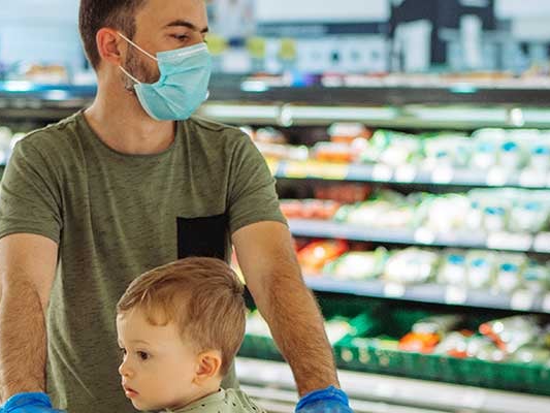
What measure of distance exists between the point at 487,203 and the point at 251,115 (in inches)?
44.4

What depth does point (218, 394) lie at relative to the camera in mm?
1838

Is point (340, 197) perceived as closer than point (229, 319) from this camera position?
No

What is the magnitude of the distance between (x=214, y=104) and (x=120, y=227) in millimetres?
3521

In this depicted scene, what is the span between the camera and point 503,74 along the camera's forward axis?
547 centimetres

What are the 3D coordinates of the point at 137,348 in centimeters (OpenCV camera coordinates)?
(-20, 20, 177)

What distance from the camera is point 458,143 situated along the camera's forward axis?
5320 millimetres

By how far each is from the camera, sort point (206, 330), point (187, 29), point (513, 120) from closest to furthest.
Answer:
point (206, 330)
point (187, 29)
point (513, 120)

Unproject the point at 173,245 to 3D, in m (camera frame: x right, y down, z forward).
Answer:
(-0.18, 0.07, 2.14)

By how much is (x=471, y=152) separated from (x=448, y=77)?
36 cm

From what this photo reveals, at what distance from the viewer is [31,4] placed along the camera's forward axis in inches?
516

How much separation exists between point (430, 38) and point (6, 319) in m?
7.47

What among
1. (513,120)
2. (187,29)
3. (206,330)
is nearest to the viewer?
(206,330)

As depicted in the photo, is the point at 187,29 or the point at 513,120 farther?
the point at 513,120

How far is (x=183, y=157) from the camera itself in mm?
2171

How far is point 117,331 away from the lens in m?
2.04

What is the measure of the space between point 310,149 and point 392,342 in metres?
1.03

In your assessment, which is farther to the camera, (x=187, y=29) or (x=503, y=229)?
(x=503, y=229)

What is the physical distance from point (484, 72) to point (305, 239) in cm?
117

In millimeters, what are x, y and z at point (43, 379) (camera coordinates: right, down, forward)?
(-338, 253, 1790)

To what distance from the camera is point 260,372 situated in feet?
17.6

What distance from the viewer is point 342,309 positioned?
5.83 meters

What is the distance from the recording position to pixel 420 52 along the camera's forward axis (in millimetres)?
9688
